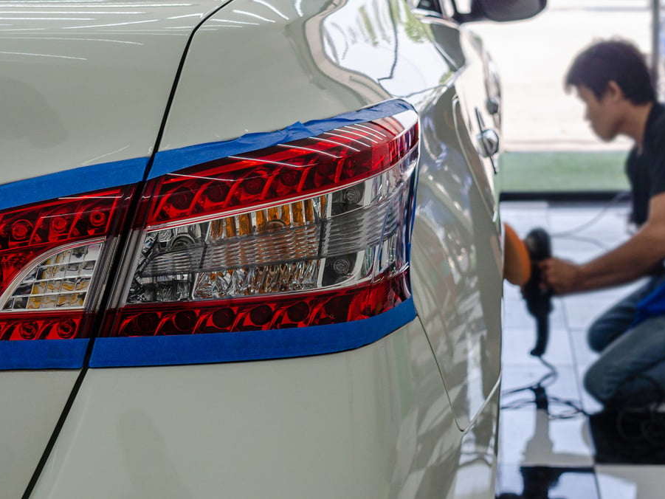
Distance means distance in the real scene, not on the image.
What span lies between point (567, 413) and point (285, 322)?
6.63 ft

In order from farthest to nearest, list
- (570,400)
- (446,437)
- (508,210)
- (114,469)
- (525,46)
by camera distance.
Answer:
(525,46), (508,210), (570,400), (446,437), (114,469)

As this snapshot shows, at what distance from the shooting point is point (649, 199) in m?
2.71

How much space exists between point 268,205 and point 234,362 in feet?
0.45

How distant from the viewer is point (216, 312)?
0.63 meters

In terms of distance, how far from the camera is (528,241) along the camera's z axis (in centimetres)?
260

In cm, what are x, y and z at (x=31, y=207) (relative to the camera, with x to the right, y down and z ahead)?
(-25, -4, 61)

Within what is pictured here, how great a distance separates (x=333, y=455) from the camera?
0.62 metres

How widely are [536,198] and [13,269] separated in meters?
4.47

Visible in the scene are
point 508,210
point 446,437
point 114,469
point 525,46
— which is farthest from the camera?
point 525,46

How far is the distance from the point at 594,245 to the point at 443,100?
3.44m

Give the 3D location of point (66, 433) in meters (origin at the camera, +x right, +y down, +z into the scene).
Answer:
(-0.23, 0.16, 0.62)

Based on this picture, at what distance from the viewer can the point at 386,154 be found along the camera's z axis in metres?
0.66

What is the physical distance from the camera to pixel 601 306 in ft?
10.7

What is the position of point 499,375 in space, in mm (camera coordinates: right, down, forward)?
(214, 162, 948)

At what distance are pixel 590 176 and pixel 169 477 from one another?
5.02m

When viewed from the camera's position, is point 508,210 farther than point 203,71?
Yes

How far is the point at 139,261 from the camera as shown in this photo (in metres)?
0.63

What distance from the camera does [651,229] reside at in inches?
98.3

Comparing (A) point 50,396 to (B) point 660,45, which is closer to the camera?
(A) point 50,396

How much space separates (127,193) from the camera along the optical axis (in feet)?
2.03

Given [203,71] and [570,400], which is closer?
[203,71]

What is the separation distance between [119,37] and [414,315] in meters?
0.39
